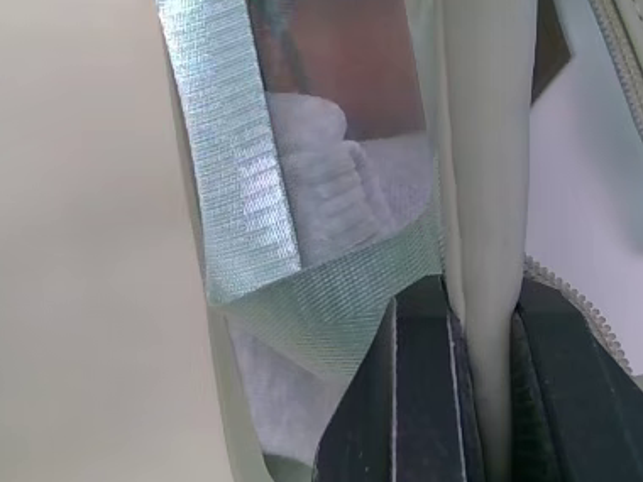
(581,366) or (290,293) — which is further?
(290,293)

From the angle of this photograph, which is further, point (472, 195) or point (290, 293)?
point (290, 293)

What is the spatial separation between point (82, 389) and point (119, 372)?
0.010 meters

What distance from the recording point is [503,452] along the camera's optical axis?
0.068 meters

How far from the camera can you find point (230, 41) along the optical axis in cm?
15.7

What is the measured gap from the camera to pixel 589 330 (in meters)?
0.068

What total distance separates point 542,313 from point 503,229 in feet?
0.035

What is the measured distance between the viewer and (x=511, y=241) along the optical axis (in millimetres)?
74

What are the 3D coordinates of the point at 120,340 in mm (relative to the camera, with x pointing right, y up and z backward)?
(-54, -27, -189)

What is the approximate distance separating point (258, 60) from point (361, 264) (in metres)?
0.074

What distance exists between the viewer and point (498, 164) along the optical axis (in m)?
0.075

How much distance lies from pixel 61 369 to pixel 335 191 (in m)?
0.092

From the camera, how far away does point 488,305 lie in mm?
73

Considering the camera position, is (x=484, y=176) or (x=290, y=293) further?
(x=290, y=293)

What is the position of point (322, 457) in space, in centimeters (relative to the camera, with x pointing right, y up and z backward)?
(0.0, -2.0, -6.3)

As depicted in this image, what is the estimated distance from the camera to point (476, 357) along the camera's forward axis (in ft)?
0.235

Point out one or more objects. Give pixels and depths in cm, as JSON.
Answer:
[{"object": "satiny strap", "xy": [229, 112], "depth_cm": 15.2}, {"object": "green pouch", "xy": [484, 78], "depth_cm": 7.7}]

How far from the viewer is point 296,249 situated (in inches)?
5.32
